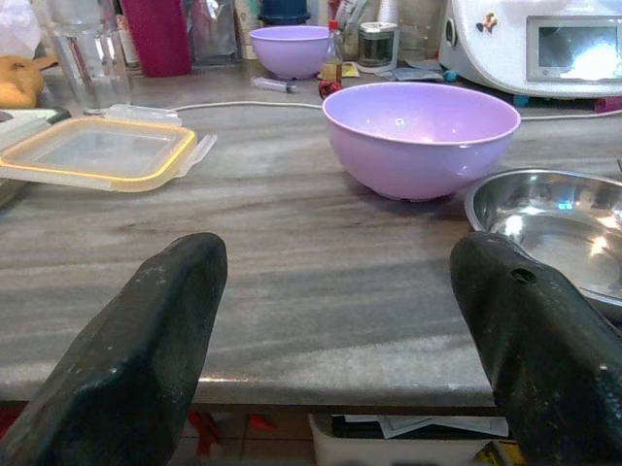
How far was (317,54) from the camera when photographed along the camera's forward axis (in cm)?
54.5

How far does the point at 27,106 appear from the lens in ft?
1.42

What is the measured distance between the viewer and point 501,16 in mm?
471

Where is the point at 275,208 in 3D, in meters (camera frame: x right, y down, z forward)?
(-0.027, -0.018, 0.288)

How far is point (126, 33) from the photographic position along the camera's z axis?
1.981 feet

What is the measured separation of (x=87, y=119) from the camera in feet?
1.24

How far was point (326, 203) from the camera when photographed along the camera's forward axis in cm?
29.4

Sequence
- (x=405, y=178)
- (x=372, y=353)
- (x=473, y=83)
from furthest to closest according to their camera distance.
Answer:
(x=473, y=83) → (x=405, y=178) → (x=372, y=353)

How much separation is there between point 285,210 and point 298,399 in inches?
5.70

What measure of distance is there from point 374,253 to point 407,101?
16.0 centimetres

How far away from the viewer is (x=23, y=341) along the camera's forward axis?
0.625 feet

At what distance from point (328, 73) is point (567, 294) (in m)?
0.51

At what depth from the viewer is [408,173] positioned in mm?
247

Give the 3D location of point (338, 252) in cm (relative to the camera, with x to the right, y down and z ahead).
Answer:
(1.6, 1.2, 24.5)

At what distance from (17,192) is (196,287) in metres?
0.30

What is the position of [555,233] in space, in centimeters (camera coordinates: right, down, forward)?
(15.5, 0.0, 25.0)

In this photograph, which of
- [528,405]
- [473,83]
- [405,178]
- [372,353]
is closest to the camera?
[528,405]

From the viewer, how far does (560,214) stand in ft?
0.84

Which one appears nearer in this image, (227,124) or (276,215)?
(276,215)

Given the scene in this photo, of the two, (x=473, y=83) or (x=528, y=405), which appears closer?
(x=528, y=405)

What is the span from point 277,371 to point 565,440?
133mm

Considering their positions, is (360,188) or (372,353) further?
(360,188)

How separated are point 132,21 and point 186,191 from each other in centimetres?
41.0
